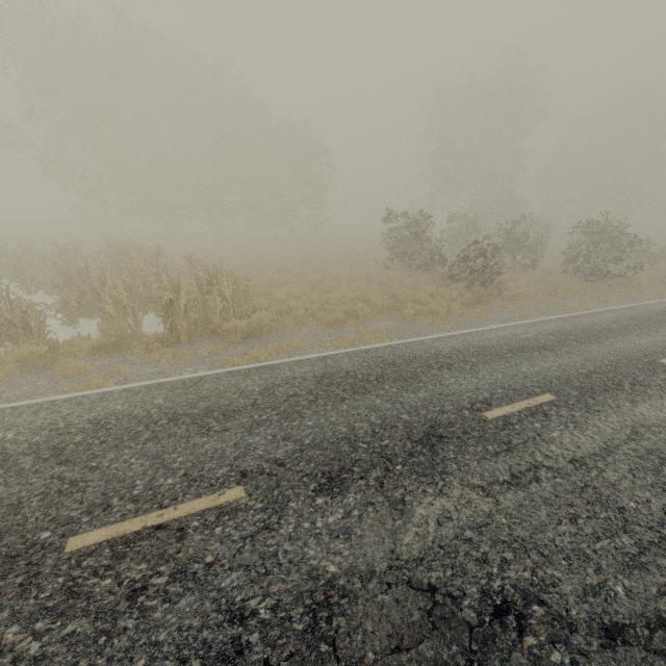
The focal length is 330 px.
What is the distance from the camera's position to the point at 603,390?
21.8 ft

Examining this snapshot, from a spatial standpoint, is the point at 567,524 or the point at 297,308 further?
the point at 297,308

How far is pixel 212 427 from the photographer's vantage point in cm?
524

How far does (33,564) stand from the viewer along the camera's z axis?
318 centimetres

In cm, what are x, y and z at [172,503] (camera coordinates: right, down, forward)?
(-187, 198, 388)

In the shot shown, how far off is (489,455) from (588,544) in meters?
1.41

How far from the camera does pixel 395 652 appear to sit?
2.67 meters

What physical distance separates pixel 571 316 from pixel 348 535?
39.3ft

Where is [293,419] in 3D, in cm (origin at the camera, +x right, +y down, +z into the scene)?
(-64, 143, 547)

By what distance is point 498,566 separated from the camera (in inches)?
131

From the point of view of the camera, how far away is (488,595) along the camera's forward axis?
3.08m

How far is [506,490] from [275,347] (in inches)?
246

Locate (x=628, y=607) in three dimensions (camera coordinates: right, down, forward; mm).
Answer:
(2703, 2512, 3051)

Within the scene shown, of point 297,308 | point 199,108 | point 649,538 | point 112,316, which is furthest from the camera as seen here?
point 199,108

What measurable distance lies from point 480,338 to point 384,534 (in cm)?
712

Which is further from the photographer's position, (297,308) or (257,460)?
(297,308)

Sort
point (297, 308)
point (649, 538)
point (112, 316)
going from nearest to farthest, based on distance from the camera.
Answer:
point (649, 538)
point (112, 316)
point (297, 308)

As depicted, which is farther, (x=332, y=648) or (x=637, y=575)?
(x=637, y=575)

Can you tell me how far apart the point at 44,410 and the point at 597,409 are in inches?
382

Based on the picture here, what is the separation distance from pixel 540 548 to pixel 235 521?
3.28 metres

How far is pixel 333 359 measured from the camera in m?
7.88

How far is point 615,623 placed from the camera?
115 inches
